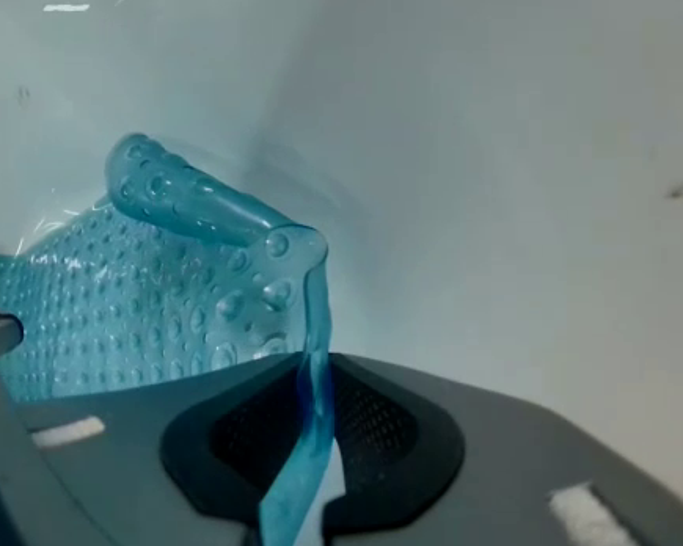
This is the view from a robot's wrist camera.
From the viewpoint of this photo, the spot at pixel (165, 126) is 18 cm away.
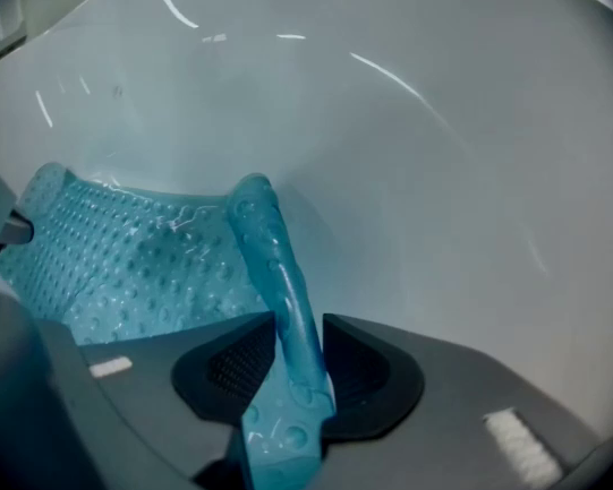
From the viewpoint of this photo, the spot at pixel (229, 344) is 6 cm away.
